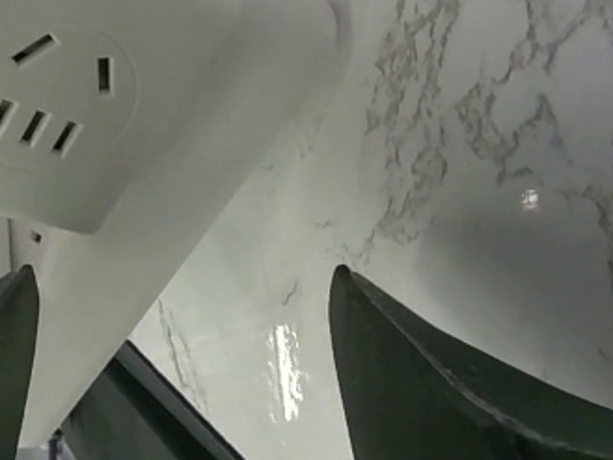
depth of pixel [157, 332]	12.1 inches
pixel [354, 155] depth	6.5 inches
Euclidean distance pixel [354, 155] to pixel [233, 47]	1.6 inches
direct distance pixel [528, 136]–pixel [282, 427]	5.4 inches
viewer distance to pixel [528, 136]	5.0 inches
